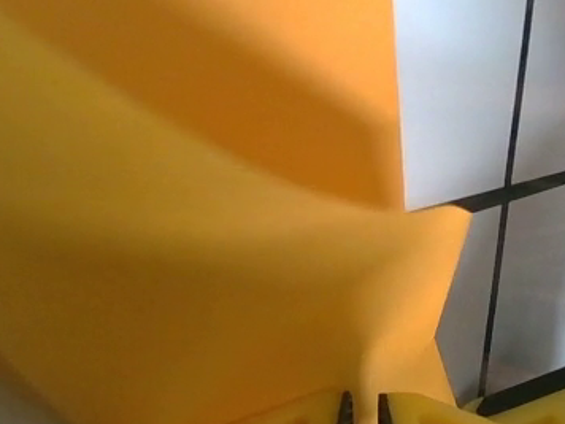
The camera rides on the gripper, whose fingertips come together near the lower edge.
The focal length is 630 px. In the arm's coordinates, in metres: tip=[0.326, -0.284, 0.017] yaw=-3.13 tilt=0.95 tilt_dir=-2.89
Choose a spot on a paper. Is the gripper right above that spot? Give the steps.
Paper: pixel (169, 202)
Going straight down, the gripper lands at: (355, 415)
Error right in the picture ~ -0.028 m
Error up in the picture ~ 0.038 m
Picture right, in the arm's axes = (cos(yaw), sin(yaw)) = (cos(-3.13), sin(-3.13)) = (-1.000, -0.012)
Picture up, in the arm's axes = (-sin(yaw), cos(yaw)) = (0.012, -1.000)
Move = error right * picture right + error up * picture up = -0.028 * (-1.000, -0.012) + 0.038 * (0.012, -1.000) = (0.028, -0.038) m
New position = tip + move = (0.326, -0.284) + (0.028, -0.038) = (0.354, -0.322) m
Length of the move = sqrt(0.028**2 + (-0.038)**2) = 0.047 m
Lined up (within 0.02 m)? 0.047 >= 0.02, so no
